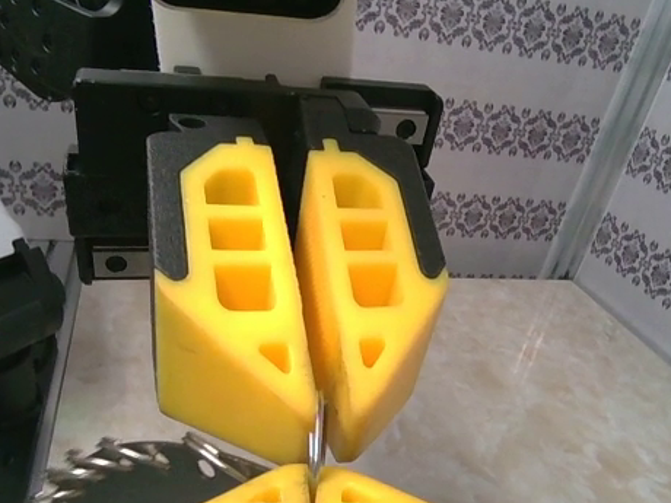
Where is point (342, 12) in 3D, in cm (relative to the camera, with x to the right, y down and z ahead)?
(0.2, -6.0, 14.6)

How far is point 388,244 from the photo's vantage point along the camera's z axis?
0.385 feet

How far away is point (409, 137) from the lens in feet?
0.545

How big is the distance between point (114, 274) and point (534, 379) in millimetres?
574

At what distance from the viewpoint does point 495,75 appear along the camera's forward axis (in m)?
0.782

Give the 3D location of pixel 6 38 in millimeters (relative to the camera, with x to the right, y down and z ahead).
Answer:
(-135, -87, 233)

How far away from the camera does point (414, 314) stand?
0.107m

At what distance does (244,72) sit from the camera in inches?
6.08

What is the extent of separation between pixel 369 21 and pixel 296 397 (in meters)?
0.683

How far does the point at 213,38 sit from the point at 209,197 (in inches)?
2.02

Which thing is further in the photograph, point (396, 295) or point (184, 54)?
point (184, 54)

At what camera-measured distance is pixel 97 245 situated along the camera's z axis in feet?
0.511

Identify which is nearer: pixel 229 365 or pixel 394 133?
pixel 229 365

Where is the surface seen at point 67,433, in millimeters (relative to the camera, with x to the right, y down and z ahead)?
(-217, 148, 447)

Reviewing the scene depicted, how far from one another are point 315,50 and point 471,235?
0.775m

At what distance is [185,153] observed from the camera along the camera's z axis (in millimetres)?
119

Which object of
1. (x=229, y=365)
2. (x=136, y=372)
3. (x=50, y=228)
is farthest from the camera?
(x=50, y=228)

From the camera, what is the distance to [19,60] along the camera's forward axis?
23.3cm

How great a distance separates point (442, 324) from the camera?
0.713m

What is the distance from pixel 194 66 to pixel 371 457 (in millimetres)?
414

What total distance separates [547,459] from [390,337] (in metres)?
0.498

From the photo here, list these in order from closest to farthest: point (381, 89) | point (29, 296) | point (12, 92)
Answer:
1. point (381, 89)
2. point (29, 296)
3. point (12, 92)

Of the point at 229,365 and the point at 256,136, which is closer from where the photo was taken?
the point at 229,365
